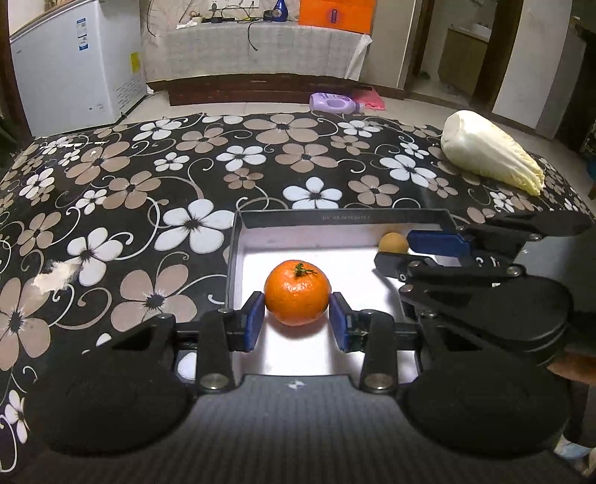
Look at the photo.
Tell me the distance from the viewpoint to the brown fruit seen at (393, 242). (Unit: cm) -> 21.2 centimetres.
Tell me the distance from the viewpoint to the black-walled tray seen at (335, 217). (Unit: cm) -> 20.8 centimetres.
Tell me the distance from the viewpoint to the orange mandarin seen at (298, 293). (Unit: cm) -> 14.9 centimetres.
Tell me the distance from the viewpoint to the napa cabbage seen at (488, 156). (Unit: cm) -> 30.8 centimetres.
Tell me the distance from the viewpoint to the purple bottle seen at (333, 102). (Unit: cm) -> 146.1 centimetres.
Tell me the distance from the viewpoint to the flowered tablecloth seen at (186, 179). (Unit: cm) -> 28.6 centimetres.
